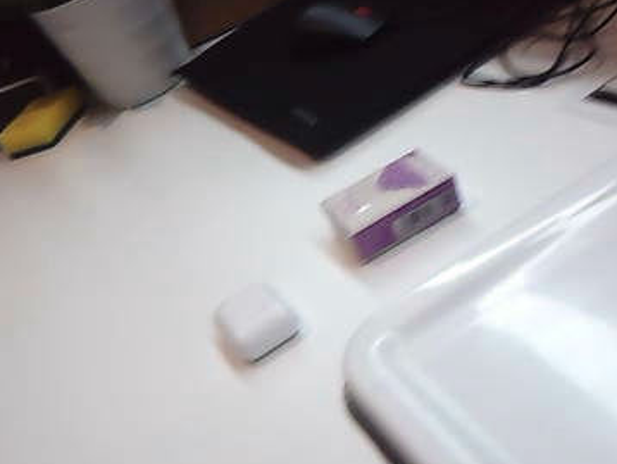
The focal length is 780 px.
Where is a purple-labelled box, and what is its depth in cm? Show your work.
Position in the image: (411, 194)
Endpoints: (340, 234), (448, 173)
Size in the image = √((448 − 340)² + (234 − 173)²) = 124 px
Actual size ≈ 7.4 cm
Depth = focal length × actual size / size in the image = 780 × 7.4 / 124 = 46.5 cm
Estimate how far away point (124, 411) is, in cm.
46.7
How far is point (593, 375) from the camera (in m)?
0.15
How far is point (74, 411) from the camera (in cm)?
48.7
